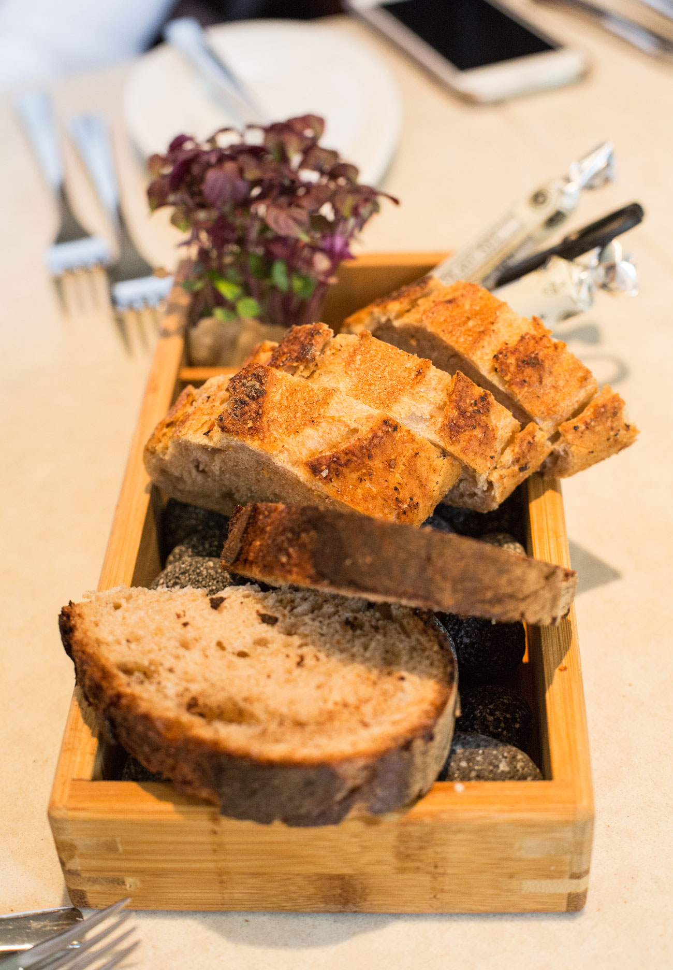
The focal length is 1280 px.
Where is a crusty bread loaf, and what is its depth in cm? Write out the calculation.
Position in the image: (269, 697)
Opposite edges: (66, 650), (450, 731)
Apparent size = √((450 - 66)² + (731 - 650)²) = 392 px
Physical size ≈ 11.5 cm
Depth = focal length × physical size / apparent size = 1280 × 11.5 / 392 = 37.6 cm
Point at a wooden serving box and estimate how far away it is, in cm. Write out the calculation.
Position in the image: (354, 850)
Opposite edges: (106, 554), (577, 908)
Apparent size = √((577 - 106)² + (908 - 554)²) = 589 px
Physical size ≈ 17.4 cm
Depth = focal length × physical size / apparent size = 1280 × 17.4 / 589 = 37.8 cm
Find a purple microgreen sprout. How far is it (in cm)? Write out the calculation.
Position in the image: (262, 217)
Opposite edges: (175, 138), (334, 281)
Apparent size = √((334 - 175)² + (281 - 138)²) = 214 px
Physical size ≈ 8.7 cm
Depth = focal length × physical size / apparent size = 1280 × 8.7 / 214 = 52.0 cm
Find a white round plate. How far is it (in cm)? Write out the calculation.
Position in the image: (275, 86)
Opposite edges: (126, 83), (397, 96)
Apparent size = √((397 - 126)² + (96 - 83)²) = 271 px
Physical size ≈ 15.6 cm
Depth = focal length × physical size / apparent size = 1280 × 15.6 / 271 = 73.7 cm
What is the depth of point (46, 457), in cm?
56.7
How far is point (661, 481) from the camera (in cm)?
53.2
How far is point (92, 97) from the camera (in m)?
0.796
